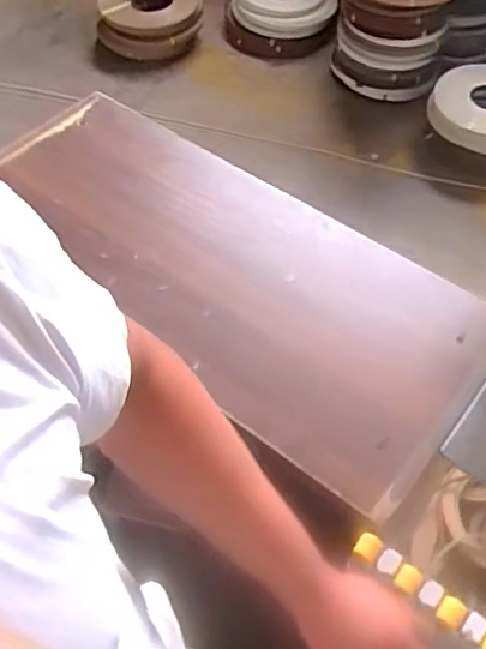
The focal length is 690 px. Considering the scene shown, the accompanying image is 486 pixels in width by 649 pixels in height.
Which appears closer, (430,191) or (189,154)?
(189,154)

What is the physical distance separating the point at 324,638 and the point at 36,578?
343 millimetres

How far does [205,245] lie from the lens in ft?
3.31

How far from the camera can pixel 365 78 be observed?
2.66 meters

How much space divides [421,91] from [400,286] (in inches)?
77.16

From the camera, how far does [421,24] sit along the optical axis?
2412 millimetres

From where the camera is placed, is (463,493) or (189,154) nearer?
(189,154)

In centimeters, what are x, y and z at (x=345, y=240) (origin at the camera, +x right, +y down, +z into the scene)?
(14.8, -12.2, 99.8)

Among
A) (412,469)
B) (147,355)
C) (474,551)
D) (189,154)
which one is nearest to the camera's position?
(147,355)

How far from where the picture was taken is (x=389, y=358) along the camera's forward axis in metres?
0.89

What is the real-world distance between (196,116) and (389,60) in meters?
0.76

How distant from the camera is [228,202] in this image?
41.42 inches

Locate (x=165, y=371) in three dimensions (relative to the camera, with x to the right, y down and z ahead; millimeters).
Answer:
(-59, 36, 534)

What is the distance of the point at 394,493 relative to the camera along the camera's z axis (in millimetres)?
766

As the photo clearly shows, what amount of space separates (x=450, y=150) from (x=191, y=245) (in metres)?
1.69

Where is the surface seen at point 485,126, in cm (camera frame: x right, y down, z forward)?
(85.0, -69.4, 238.9)

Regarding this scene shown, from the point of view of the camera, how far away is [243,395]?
84.4 centimetres

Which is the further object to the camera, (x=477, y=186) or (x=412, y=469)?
(x=477, y=186)

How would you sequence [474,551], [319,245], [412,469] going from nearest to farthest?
1. [412,469]
2. [319,245]
3. [474,551]

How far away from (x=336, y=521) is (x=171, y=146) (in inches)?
25.32

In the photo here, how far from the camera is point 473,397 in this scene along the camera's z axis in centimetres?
85.4

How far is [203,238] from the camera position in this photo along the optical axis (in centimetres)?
101.9

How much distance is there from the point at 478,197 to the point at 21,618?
7.696ft
